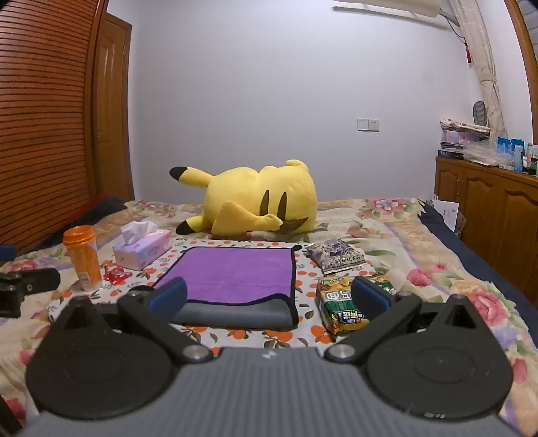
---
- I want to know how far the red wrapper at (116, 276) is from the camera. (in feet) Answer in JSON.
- {"estimate_ft": 1.6}
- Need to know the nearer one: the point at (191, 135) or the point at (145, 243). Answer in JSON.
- {"estimate": "point at (145, 243)"}
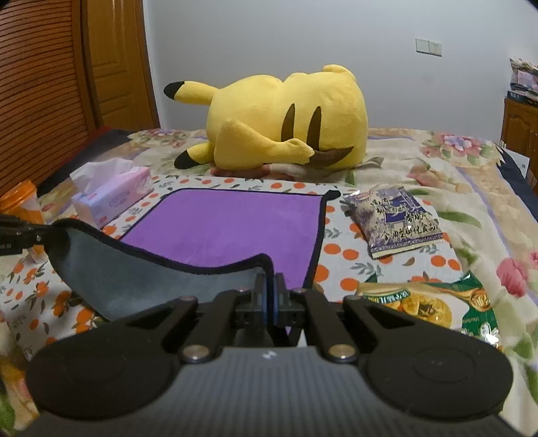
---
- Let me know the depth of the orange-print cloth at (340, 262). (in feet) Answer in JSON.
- {"estimate_ft": 0.9}
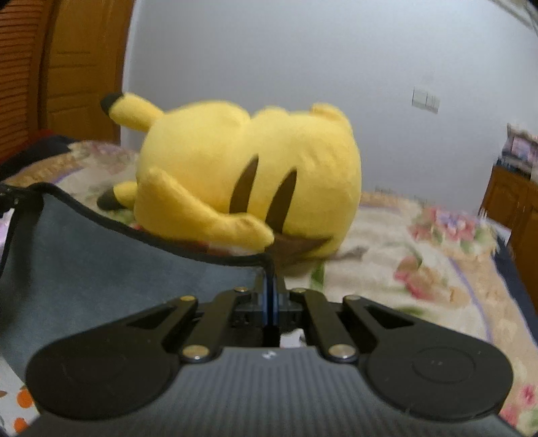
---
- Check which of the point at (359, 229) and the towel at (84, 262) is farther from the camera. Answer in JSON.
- {"estimate": "point at (359, 229)"}
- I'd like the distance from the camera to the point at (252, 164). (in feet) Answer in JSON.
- {"estimate_ft": 1.1}
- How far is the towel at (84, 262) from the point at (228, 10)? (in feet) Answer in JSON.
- {"estimate_ft": 5.2}
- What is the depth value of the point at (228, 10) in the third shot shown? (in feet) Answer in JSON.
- {"estimate_ft": 3.6}
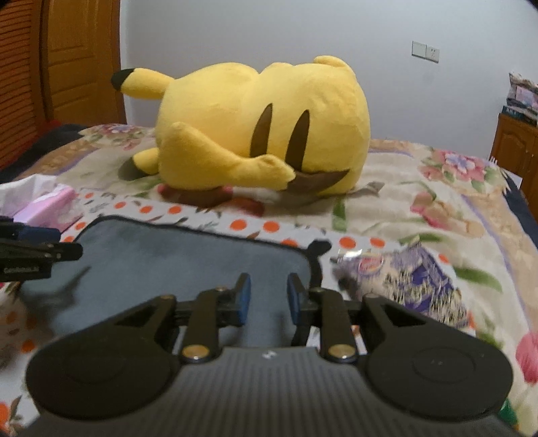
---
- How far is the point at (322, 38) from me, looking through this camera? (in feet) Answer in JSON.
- {"estimate_ft": 3.5}
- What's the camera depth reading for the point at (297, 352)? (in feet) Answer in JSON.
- {"estimate_ft": 0.2}
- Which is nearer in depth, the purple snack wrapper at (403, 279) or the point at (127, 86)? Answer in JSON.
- {"estimate": "purple snack wrapper at (403, 279)"}
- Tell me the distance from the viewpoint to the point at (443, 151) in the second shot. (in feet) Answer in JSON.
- {"estimate_ft": 2.0}
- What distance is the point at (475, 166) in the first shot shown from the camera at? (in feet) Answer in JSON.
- {"estimate_ft": 3.6}
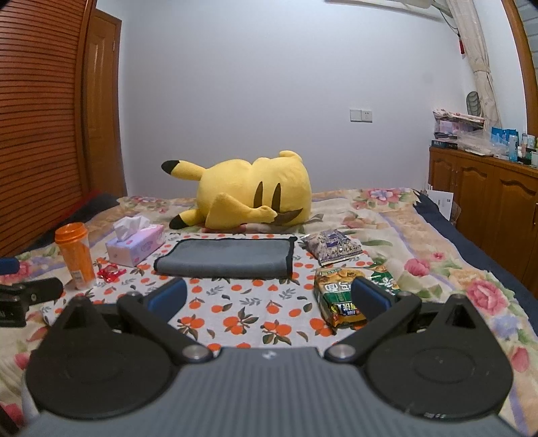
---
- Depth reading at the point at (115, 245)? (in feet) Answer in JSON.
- {"estimate_ft": 1.7}
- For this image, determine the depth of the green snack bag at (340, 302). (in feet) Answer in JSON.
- {"estimate_ft": 1.1}
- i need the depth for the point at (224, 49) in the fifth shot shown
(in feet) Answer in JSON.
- {"estimate_ft": 5.1}
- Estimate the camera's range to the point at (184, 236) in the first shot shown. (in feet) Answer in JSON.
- {"estimate_ft": 2.8}
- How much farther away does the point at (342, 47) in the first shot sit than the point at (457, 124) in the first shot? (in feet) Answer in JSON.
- {"estimate_ft": 0.7}
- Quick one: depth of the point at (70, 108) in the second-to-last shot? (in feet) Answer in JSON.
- {"estimate_ft": 3.4}
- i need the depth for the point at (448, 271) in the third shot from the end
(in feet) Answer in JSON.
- {"estimate_ft": 1.4}
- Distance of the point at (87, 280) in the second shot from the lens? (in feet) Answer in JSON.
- {"estimate_ft": 0.6}
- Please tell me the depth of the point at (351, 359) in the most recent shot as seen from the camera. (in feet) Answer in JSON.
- {"estimate_ft": 0.2}
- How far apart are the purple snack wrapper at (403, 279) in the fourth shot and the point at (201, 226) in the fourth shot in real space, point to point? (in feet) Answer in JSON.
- {"estimate_ft": 0.8}
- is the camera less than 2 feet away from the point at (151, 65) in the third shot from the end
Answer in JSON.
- {"estimate": false}
